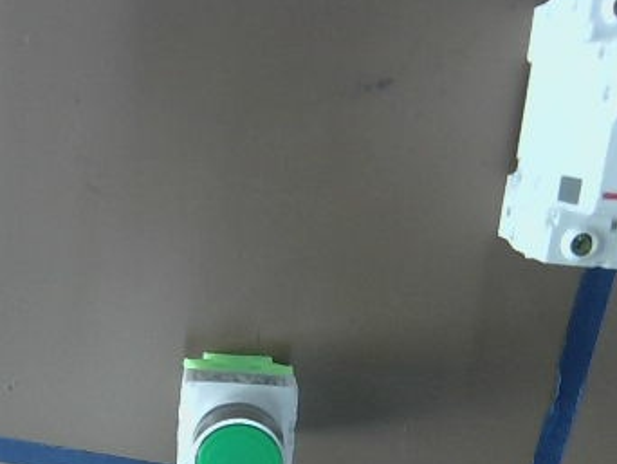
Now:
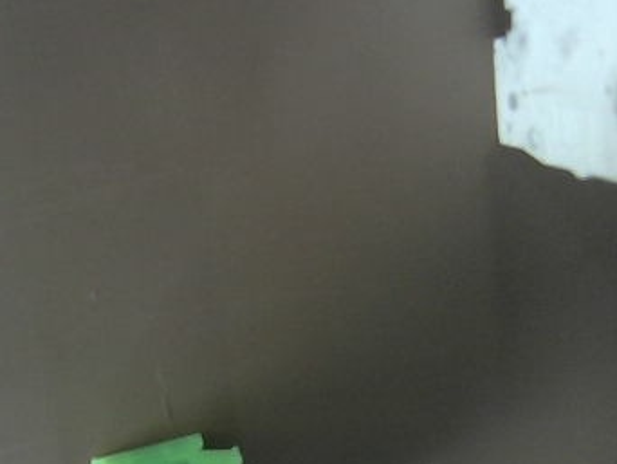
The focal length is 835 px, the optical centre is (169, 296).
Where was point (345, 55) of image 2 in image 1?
[418, 159]
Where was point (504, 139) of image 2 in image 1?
[500, 233]
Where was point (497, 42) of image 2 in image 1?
[508, 176]
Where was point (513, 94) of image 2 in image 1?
[509, 207]
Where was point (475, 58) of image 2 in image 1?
[495, 182]
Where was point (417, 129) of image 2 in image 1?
[450, 213]
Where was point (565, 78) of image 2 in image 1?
[532, 202]
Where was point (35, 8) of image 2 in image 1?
[253, 88]
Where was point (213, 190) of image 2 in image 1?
[321, 214]
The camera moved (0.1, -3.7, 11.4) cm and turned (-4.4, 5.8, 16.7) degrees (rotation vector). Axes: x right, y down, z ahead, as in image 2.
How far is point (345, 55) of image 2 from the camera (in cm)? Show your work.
In image 1: (418, 159)
Lens distortion: small
Without the rotation = (418, 159) rotated by (4.4, -5.8, -16.7) degrees = (275, 43)
Shift in x = 275 − 345 = -70 px
Pixels from centre = 275 − 169 = 106 px
Depth = (focal length × move right − pixels from centre × move ahead) ÷ shift = (835 × 0.1 − 106 × 11.4) ÷ (-70) = (83.5 − 1208.4) ÷ (-70) = -1124.9 ÷ (-70) = 16.1 cm
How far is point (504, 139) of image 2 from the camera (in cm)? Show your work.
In image 1: (500, 233)
Lens distortion: small
Without the rotation = (500, 233) rotated by (4.4, -5.8, -16.7) degrees = (370, 93)
Shift in x = 370 − 504 = -134 px
Pixels from centre = 370 − 169 = 201 px
Depth = (focal length × move right − pixels from centre × move ahead) ÷ shift = (835 × 0.1 − 201 × 11.4) ÷ (-134) = (83.5 − 2291.4) ÷ (-134) = -2207.9 ÷ (-134) = 16.5 cm
